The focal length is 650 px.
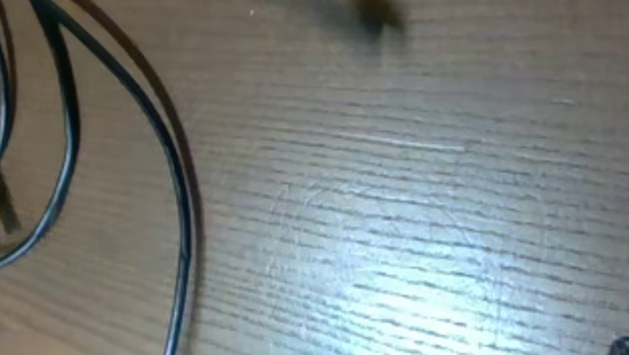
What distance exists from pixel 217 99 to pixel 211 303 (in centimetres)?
8.3

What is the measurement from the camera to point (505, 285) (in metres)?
0.208

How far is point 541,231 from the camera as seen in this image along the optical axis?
20.0cm

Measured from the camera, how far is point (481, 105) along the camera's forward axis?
19.7cm

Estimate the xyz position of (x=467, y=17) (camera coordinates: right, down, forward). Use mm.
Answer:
(44, -46, 193)

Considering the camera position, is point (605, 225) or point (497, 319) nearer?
point (605, 225)

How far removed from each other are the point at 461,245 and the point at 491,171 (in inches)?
1.03

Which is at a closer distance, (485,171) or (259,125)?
(485,171)

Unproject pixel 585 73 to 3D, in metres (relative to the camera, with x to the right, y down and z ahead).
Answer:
(0.073, -0.028, 0.184)

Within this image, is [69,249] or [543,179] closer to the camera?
[543,179]

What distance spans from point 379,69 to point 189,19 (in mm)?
73

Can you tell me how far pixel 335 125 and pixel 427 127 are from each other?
0.100 feet

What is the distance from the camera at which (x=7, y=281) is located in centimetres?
30.8

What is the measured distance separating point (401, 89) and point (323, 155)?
3.5 centimetres

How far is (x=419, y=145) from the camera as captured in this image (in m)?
0.208

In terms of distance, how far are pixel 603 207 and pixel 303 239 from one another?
3.80 inches

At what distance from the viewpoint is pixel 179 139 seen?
0.245 meters

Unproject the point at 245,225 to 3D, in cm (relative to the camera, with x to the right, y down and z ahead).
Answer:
(-2.6, 1.8, 24.2)

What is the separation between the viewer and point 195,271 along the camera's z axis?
0.258 meters

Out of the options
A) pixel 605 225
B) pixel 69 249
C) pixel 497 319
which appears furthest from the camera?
pixel 69 249

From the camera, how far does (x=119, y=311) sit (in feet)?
0.922

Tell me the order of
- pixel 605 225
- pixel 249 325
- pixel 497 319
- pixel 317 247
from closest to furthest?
pixel 605 225
pixel 497 319
pixel 317 247
pixel 249 325

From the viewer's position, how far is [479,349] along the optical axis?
21.7cm
